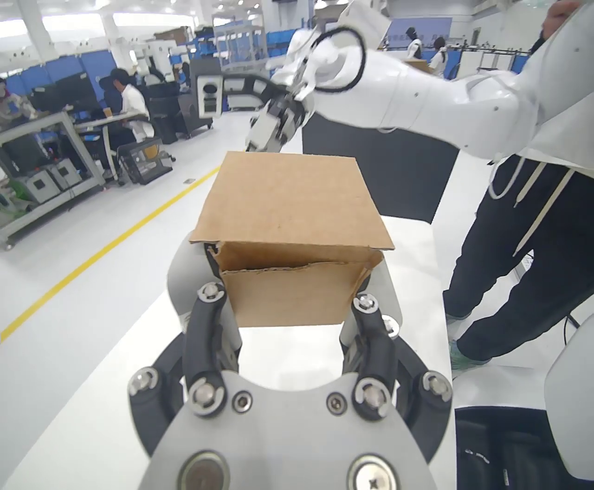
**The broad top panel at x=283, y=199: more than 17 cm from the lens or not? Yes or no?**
no

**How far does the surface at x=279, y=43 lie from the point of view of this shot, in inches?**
224.4 in

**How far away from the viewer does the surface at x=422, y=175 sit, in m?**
1.053 m

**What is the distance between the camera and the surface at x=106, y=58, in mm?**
4396 mm

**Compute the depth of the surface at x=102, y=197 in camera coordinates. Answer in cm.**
254.7 cm

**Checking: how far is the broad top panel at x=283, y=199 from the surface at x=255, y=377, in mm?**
354 mm

